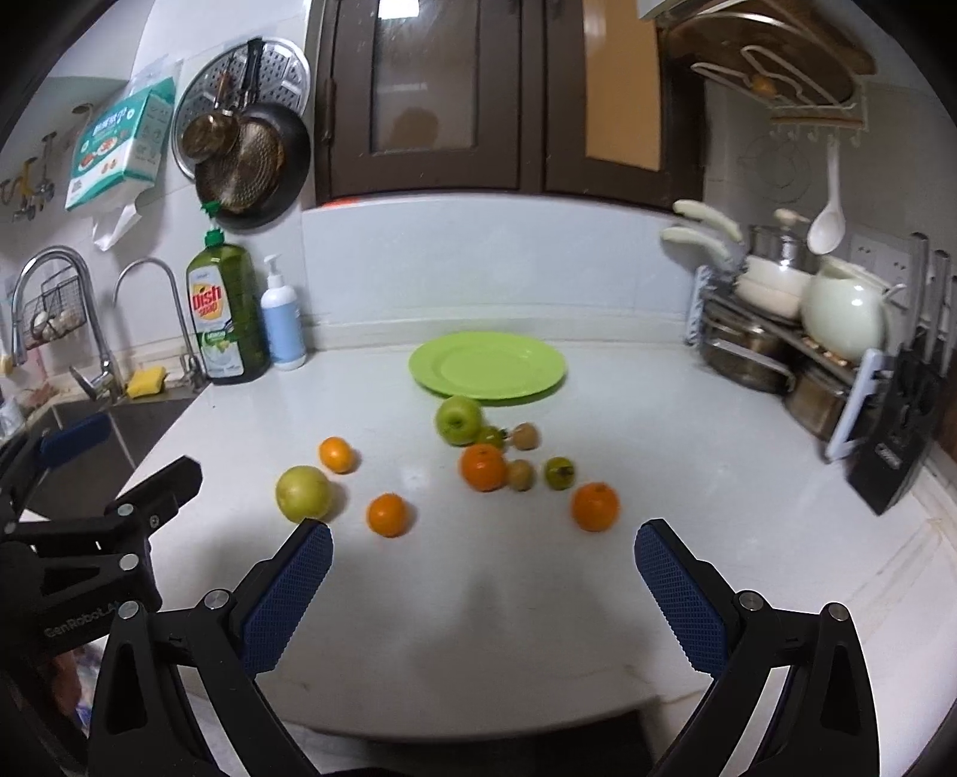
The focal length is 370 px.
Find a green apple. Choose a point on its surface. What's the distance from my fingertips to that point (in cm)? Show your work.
Where the fingertips would meet: at (486, 512), depth ≈ 12.9 cm
Green apple: at (458, 420), depth ≈ 36.6 cm
Ahead = object depth − fingertip depth = 36.6 − 12.9 = 23.7 cm
Right of the fingertips ≈ -2.6 cm
Down from the fingertips ≈ -2.7 cm
Straight-line distance = √(ahead² + right² + down²) = √(23.7² + (-2.6)² + (-2.7)²) = 24.0 cm
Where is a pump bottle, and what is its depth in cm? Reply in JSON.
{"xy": [283, 326], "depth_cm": 50.1}
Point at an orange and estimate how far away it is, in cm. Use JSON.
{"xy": [594, 507], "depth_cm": 27.3}
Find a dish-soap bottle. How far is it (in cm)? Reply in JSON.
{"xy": [225, 311], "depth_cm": 43.9}
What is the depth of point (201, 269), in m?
0.396
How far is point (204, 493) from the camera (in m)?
0.298
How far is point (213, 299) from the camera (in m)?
0.423
